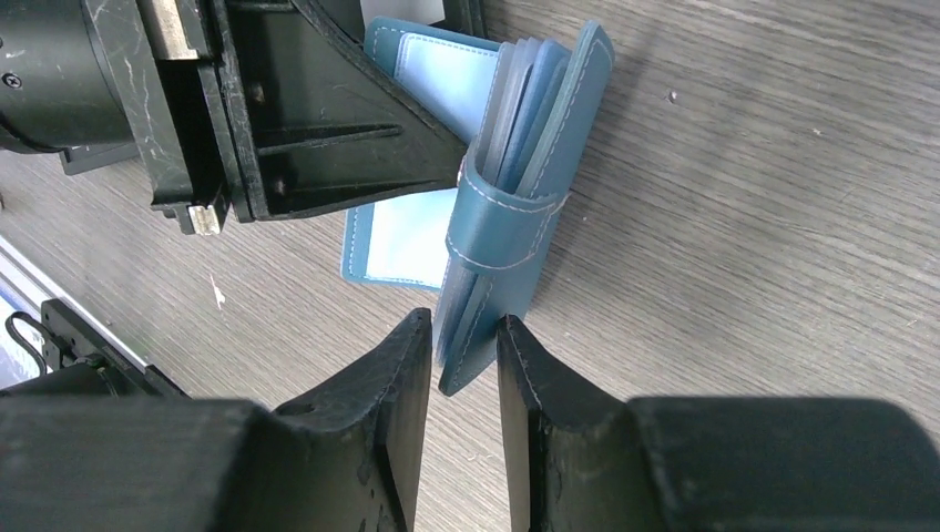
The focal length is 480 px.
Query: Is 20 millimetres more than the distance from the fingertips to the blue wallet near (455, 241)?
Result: No.
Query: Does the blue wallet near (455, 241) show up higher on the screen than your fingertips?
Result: Yes.
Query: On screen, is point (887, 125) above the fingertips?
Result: Yes.
